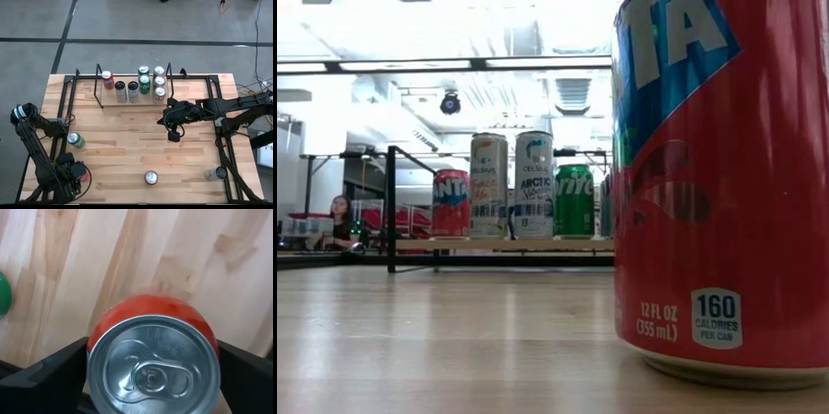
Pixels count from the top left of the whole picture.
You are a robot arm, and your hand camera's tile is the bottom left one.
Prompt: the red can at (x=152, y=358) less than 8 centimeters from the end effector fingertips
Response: Yep

